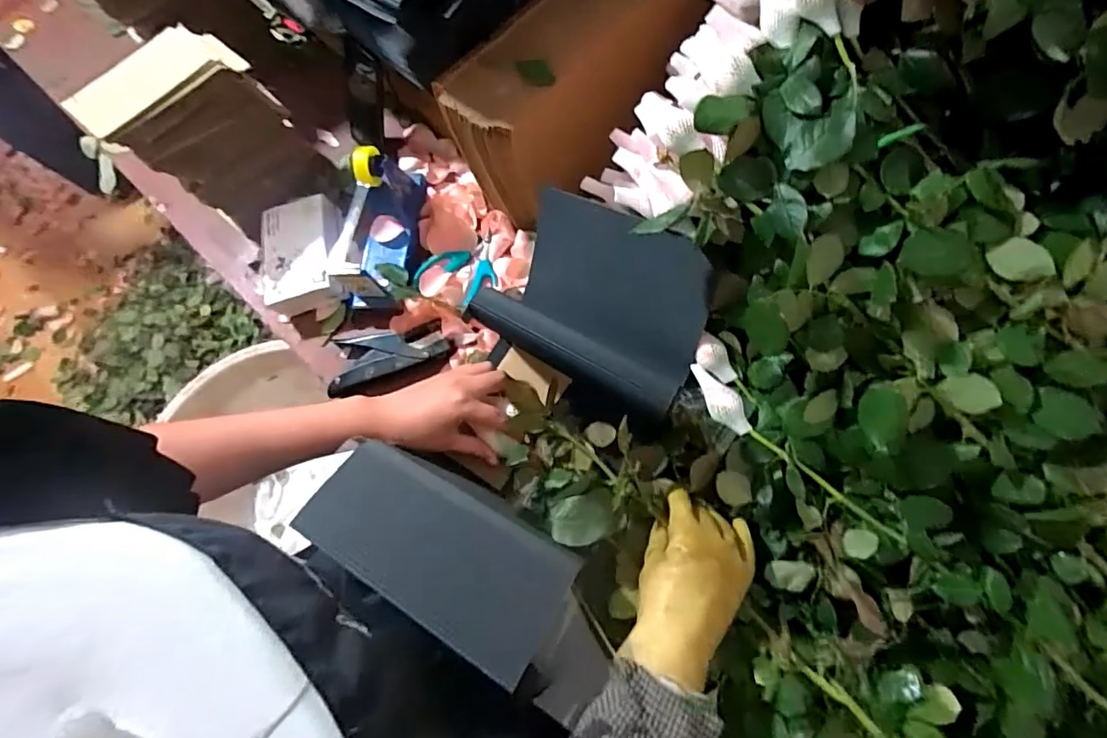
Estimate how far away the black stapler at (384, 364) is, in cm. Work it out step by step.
Edges: (336, 375), (453, 354)
Physical span ≈ 15.1 cm
Span in the image = √((453 - 336)² + (375 - 354)²) = 119 px
Focal length ≈ 530 px
Depth = focal length · physical span / span in the image = 530 · 15.1 / 119 = 67.3 cm
